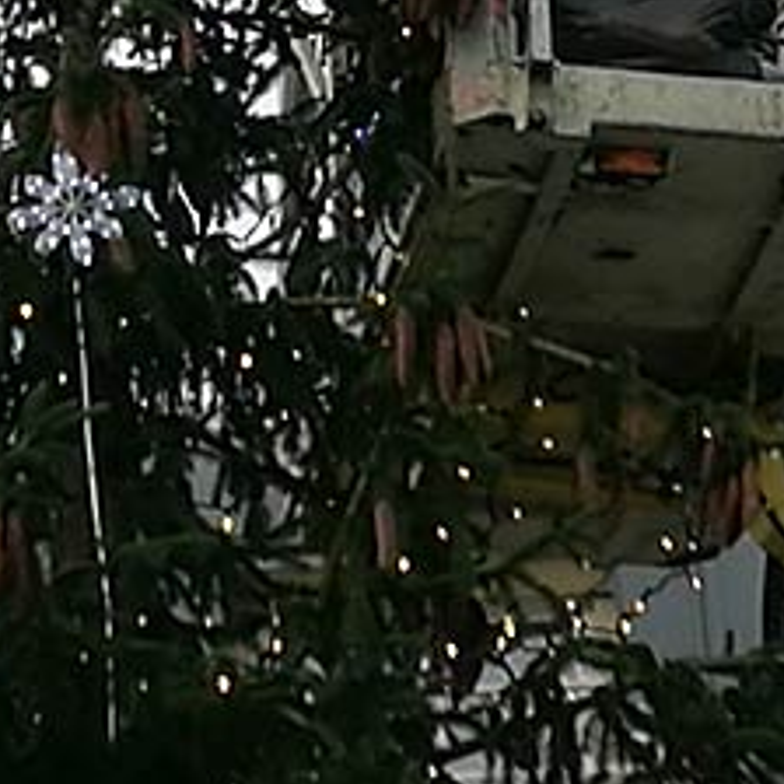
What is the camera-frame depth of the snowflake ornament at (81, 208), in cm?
829.7
